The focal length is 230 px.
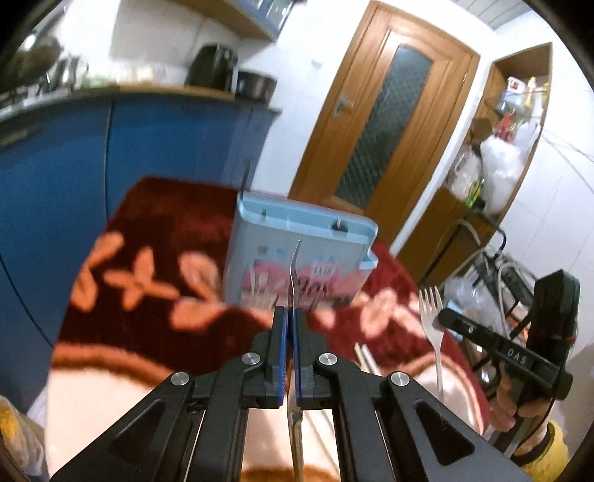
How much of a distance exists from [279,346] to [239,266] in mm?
154

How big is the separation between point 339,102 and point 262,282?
147.0 centimetres

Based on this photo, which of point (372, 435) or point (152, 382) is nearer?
point (372, 435)

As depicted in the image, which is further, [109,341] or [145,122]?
[145,122]

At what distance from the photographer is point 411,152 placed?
127.3cm

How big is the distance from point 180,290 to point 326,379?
0.24m

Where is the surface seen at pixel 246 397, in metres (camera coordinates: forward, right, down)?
(0.065, -0.015, 0.048)

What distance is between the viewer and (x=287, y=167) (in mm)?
1564

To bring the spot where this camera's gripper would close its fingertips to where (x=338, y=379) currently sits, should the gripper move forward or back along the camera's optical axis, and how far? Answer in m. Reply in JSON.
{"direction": "back", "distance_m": 0.062}

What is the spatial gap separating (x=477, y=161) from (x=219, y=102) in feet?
4.49

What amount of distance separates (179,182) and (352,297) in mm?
412

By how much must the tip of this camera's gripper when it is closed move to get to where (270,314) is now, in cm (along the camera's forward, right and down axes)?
(12.8, -2.5, 3.6)

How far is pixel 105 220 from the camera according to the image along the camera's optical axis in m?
0.52

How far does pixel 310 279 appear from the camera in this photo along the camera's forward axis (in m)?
0.26

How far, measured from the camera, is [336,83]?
117.7 centimetres

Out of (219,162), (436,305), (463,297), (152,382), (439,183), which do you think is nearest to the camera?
(152,382)

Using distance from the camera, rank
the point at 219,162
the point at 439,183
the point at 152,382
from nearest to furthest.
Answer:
the point at 152,382 → the point at 219,162 → the point at 439,183

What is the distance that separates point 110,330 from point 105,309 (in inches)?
1.09

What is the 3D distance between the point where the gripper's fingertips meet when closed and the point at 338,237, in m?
0.12

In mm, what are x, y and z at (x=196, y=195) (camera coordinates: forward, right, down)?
(415, -189, -115)

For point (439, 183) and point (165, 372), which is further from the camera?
point (439, 183)

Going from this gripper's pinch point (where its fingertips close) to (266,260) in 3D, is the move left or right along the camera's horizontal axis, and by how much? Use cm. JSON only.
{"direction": "left", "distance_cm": 2.6}

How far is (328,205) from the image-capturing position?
1.63 m

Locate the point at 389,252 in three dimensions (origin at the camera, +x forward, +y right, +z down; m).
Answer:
(0.498, 0.225, -0.002)

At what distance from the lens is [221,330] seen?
0.22 m

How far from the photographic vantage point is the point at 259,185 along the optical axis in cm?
168.3

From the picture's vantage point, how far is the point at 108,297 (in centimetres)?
18.6
